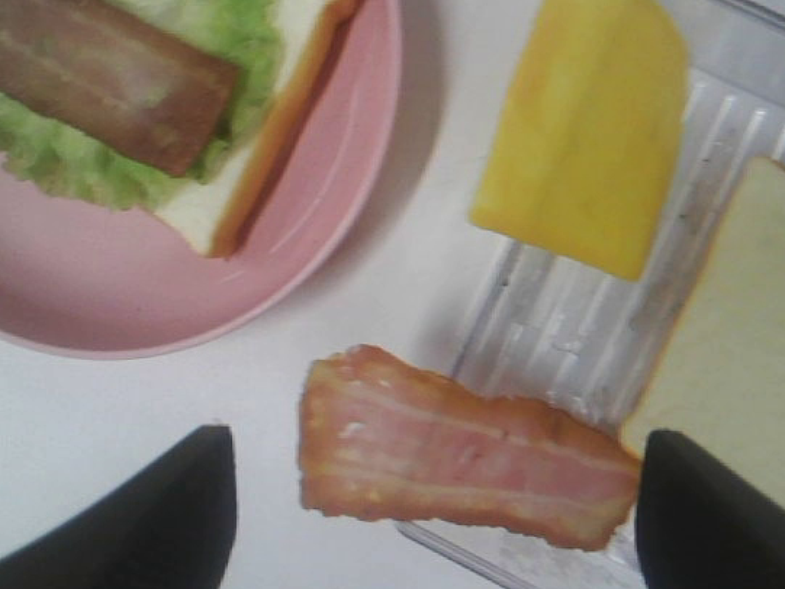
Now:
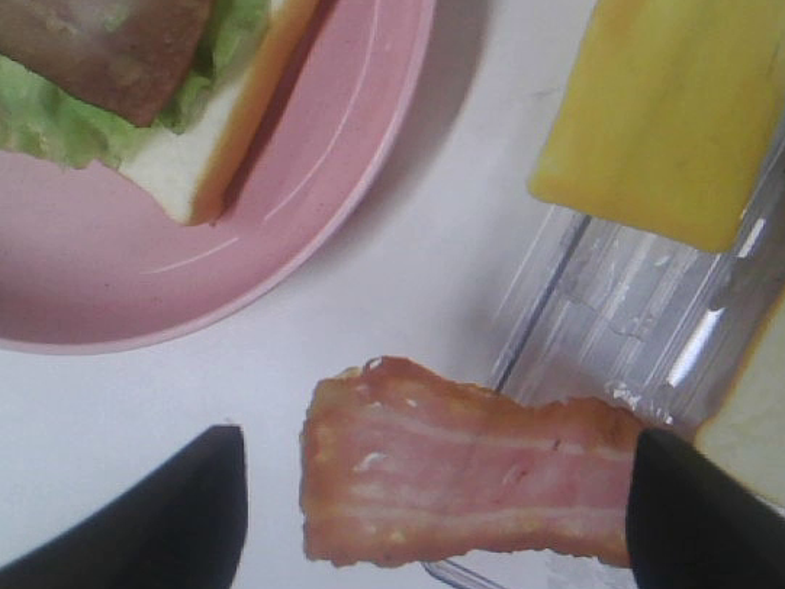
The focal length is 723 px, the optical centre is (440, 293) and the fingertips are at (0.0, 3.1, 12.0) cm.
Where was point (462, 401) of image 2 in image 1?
[424, 384]
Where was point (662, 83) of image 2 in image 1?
[563, 142]
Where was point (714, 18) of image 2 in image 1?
[599, 95]
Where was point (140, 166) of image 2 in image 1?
[171, 209]
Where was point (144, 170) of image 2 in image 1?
[175, 213]
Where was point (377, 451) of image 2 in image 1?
[358, 421]
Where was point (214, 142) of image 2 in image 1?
[230, 191]
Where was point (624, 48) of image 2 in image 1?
[532, 116]
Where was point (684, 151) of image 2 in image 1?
[588, 194]
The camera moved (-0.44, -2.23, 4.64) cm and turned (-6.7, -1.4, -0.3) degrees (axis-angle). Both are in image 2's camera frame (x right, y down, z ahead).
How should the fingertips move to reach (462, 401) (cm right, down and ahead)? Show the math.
In image 1: (424, 384)
Lens distortion: small
Corrected for the turn = (424, 384) rotated by (6.7, 1.4, 0.3) degrees = (441, 299)
Disparity in y = 299 - 401 = -102 px
Pixels from centre = 299 - 293 = 6 px
Depth = (focal length * move down - pixels from centre * move ahead) / disparity = (723 * (-2.23) - 6 * 4.64) / (-102) = (-1612.29 - 27.84) / (-102) = -1640.13 / (-102) = 16.1 cm
Right of the camera = (x - centre x) * depth / focal length = (462 - 440) * 16.1 / 723 = 0.5 cm
Down from the camera = (y - centre y) * depth / focal length = (401 - 293) * 16.1 / 723 = 2.4 cm
From the fingertips = (right, down, depth) - fingertips = (0.5, 2.4, 16.1) - (0.0, 3.1, 12.0) = (0.5, -0.7, 4.1) cm
Is that point where the fingertips would close? no
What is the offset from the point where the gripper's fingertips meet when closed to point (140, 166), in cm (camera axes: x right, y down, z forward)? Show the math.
In image 1: (171, 209)
Lens distortion: small
Corrected for the turn = (171, 209) rotated by (6.7, 1.4, 0.3) degrees = (186, 121)
Disparity in x = 186 - 140 = 46 px
Pixels from centre = 186 - 440 = -254 px
Depth = (focal length * move right - pixels from centre * move ahead) / disparity = (723 * (-0.44) - (-254) * 4.64) / 46 = (-318.12 - (-1178.56)) / 46 = 860.44 / 46 = 18.7 cm
Right of the camera = (x - centre x) * depth / focal length = (140 - 440) * 18.7 / 723 = -7.8 cm
Down from the camera = (y - centre y) * depth / focal length = (166 - 293) * 18.7 / 723 = -3.3 cm
From the fingertips = (right, down, depth) - fingertips = (-7.8, -3.3, 18.7) - (0.0, 3.1, 12.0) = (-7.8, -6.4, 6.7) cm
Is that point where the fingertips would close? no
